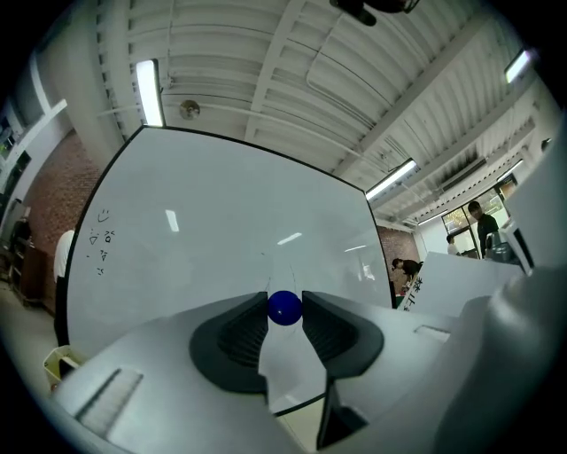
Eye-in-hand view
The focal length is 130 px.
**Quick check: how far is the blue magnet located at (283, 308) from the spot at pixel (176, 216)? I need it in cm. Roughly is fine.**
Just about 32 cm.

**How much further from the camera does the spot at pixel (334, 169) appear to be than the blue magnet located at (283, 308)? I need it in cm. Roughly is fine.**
By about 196 cm.

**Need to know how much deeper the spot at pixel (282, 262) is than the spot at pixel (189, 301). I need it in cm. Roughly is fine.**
Estimated 13 cm.

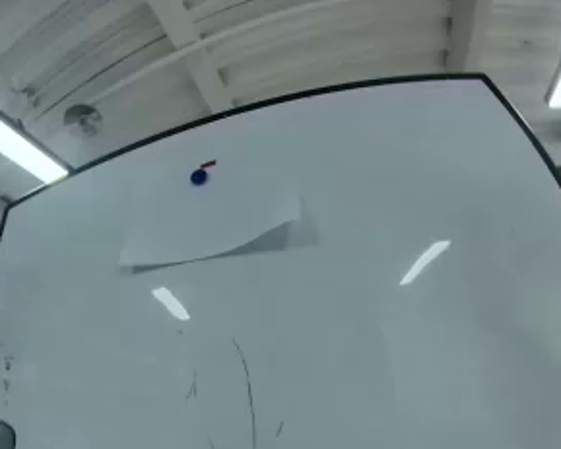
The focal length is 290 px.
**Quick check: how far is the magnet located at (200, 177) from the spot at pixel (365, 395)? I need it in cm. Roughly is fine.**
Just about 42 cm.

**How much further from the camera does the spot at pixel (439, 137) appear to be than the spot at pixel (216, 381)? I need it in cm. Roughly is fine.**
By about 18 cm.

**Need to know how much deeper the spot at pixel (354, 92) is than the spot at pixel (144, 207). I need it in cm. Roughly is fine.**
Estimated 8 cm.

